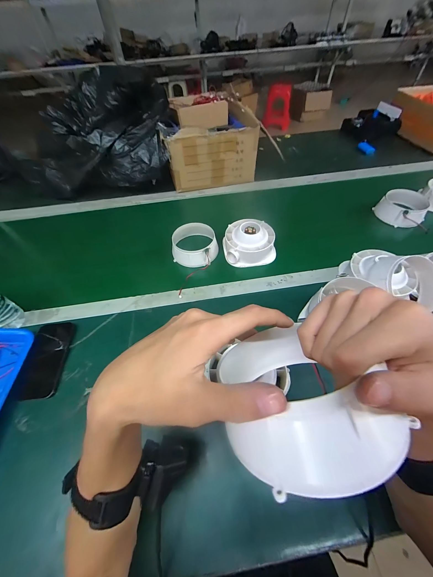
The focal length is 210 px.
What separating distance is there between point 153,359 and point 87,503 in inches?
6.03

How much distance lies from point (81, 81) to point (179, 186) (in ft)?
1.374

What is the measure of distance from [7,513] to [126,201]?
2.549ft

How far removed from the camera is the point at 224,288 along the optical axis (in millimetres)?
508

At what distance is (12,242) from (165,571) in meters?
1.103

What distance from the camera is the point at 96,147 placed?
639 millimetres

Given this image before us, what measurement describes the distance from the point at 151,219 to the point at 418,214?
0.811m

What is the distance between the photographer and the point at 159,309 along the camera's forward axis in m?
0.488

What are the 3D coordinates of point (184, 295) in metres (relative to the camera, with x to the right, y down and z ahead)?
(-0.075, 0.017, 0.501)

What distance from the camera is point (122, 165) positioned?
669 mm

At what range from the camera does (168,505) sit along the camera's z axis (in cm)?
28.4

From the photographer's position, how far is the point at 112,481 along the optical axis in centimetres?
17.8

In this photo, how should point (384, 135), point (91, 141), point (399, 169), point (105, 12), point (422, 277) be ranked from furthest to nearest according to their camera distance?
point (105, 12)
point (384, 135)
point (399, 169)
point (91, 141)
point (422, 277)

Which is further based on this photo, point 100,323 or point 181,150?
point 181,150

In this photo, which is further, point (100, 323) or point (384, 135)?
point (384, 135)

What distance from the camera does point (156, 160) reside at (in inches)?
25.37

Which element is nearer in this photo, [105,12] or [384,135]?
[384,135]

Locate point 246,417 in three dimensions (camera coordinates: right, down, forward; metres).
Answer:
(0.016, 0.069, 0.114)

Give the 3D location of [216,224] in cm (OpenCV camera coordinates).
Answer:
(-0.2, -24.4, 80.7)

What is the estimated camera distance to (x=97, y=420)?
149 mm

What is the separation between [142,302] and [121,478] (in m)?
0.348

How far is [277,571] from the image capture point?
321mm

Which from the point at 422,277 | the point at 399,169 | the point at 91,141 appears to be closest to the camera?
the point at 422,277
